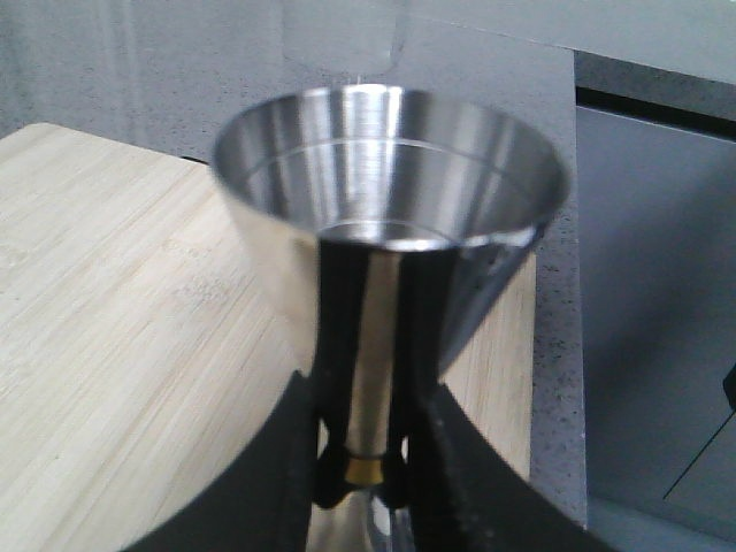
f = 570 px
[INFO] the spot at pixel (616, 188) or the spot at pixel (131, 335) farther away: spot at pixel (616, 188)
[INFO] the spot at pixel (8, 35) or the spot at pixel (645, 167) nearer camera: spot at pixel (8, 35)
[INFO] the spot at pixel (489, 415) depth value (inches): 8
[INFO] the spot at pixel (54, 383) depth (inches): 7
